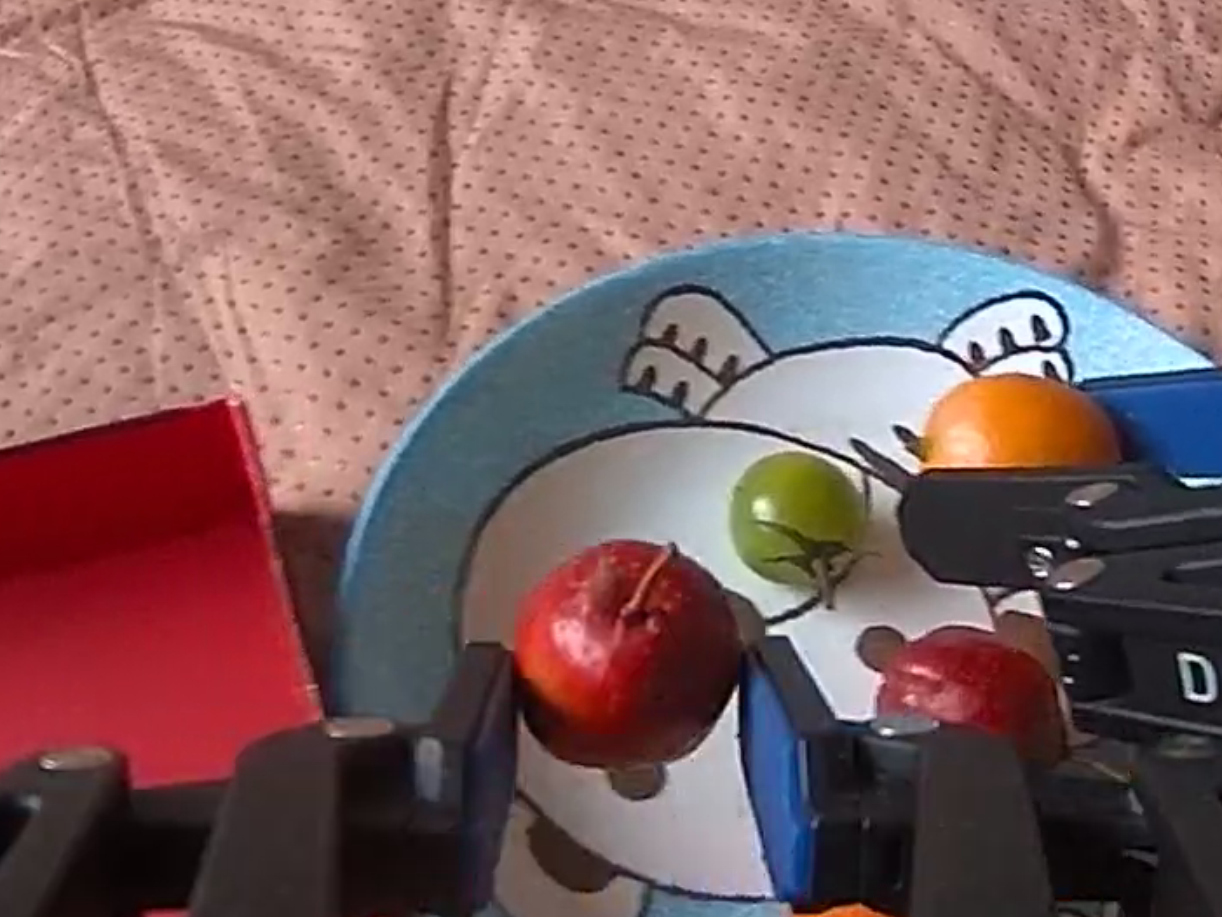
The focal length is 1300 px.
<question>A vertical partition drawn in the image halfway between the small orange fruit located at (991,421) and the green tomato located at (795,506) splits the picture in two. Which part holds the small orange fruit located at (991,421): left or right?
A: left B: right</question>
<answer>B: right</answer>
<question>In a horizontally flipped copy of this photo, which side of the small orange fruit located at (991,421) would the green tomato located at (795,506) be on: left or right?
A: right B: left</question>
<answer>A: right</answer>
